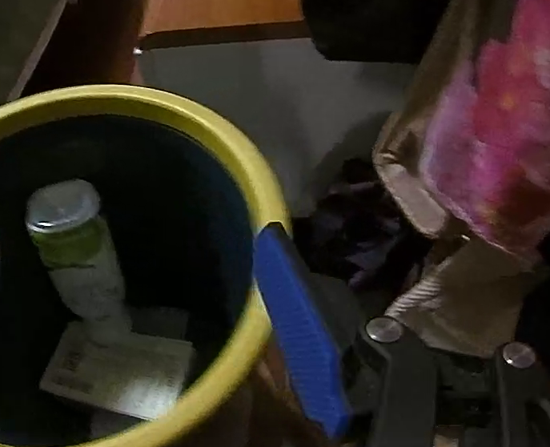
Let me know the depth of the bin @ (51, 107). Give it in metres. Round it. Use a full sentence.
The range from the camera to the bin @ (51, 107) is 0.28 metres.
What's the as-the-crow-flies distance from the bin @ (51, 107) to the point at (345, 353) in metres? Round it. Use a full sentence.
The Euclidean distance from the bin @ (51, 107) to the point at (345, 353) measures 0.26 metres.
please estimate depth for the green-and-white bottle @ (79, 259)
Give it in metres. Round it. Use a full sentence.
Relative to the camera, the green-and-white bottle @ (79, 259) sits at a depth of 0.31 metres.
how far away is the flat carton @ (123, 372) from the point at (511, 331)
Give it in metres. Round it. Use a full sentence.
Between the point at (511, 331) and the flat carton @ (123, 372), the distance is 0.30 metres.
depth from camera for the point at (511, 331)
Give it in metres. Round it. Use a full sentence.
As far as I can tell, the point at (511, 331) is 0.32 metres from the camera.
Depth estimate for the flat carton @ (123, 372), please. Give it in metres. Round it. Use a full sentence.
The flat carton @ (123, 372) has a depth from the camera of 0.39 metres.
Depth comparison between the point at (351, 364) and the point at (231, 222): which is farther? Use a full sentence.
Between the point at (351, 364) and the point at (231, 222), the more distant from the lens is the point at (231, 222).
